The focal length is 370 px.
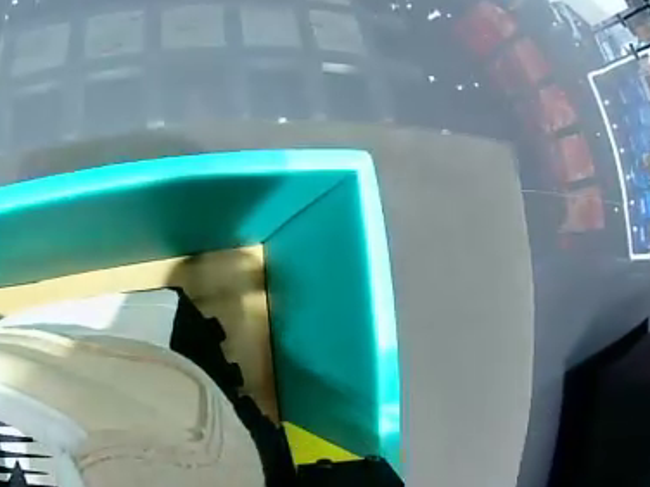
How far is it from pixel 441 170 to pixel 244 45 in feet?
0.631

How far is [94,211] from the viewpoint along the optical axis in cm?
9.4

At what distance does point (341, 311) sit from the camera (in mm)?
127

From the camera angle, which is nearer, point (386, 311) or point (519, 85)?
point (386, 311)

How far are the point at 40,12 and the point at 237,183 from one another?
0.949 ft

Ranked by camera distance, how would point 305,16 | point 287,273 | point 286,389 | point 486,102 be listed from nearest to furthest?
point 287,273 < point 286,389 < point 305,16 < point 486,102

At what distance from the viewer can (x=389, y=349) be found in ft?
0.355

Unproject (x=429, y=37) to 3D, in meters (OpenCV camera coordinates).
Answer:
(0.121, -0.220, 0.337)

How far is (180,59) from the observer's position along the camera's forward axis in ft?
0.774

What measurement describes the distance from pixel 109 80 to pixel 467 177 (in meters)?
0.308

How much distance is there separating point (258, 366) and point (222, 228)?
104mm

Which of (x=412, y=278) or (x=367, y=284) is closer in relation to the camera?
(x=367, y=284)

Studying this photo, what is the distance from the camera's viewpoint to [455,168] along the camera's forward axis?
0.318 meters

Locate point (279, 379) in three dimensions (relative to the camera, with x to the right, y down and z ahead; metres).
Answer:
(-0.027, 0.084, 0.217)

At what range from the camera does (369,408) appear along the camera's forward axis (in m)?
0.111

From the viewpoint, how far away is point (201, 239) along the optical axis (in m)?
0.172

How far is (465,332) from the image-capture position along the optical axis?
30.3cm

